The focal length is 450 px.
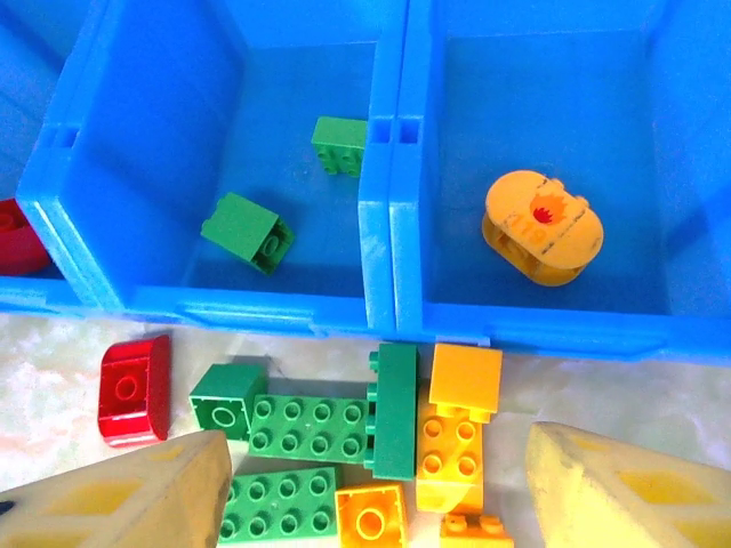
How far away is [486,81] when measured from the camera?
0.300 meters

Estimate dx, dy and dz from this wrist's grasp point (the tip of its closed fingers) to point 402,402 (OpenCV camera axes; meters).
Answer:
(0.015, 0.026, 0.123)

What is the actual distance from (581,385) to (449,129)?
17.6 centimetres

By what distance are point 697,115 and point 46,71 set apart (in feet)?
1.443

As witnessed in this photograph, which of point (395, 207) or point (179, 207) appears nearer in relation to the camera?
point (395, 207)

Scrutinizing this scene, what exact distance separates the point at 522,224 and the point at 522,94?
0.114m

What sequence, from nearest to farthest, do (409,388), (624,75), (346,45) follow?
1. (409,388)
2. (624,75)
3. (346,45)

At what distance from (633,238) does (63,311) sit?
1.084 ft

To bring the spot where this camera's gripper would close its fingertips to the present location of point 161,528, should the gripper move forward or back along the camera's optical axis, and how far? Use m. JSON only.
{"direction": "back", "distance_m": 0.027}

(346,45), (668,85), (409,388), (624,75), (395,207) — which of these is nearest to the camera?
(395,207)

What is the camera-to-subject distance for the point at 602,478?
66mm

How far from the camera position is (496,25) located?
0.991 feet

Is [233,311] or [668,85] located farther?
[668,85]

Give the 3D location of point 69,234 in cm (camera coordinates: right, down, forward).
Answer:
(-13.6, -1.8, 20.0)

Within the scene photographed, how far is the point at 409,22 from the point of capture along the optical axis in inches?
7.34

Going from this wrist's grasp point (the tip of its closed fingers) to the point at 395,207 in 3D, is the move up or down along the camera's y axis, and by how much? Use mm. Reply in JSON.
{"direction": "up", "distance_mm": 61}

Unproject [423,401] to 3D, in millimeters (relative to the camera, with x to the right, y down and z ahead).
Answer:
(27, 63, 222)

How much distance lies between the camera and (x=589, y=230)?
0.224 metres

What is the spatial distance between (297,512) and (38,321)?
8.91 inches

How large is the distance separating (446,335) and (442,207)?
0.103 meters

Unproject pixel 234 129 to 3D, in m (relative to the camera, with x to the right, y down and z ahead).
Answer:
(-0.097, -0.105, 0.322)

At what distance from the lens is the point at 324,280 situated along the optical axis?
0.899ft

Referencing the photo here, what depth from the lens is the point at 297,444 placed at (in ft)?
0.738

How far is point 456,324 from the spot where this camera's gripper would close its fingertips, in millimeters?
114

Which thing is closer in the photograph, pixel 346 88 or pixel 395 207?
pixel 395 207

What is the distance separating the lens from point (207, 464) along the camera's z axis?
0.082m

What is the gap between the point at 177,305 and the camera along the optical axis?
0.742 feet
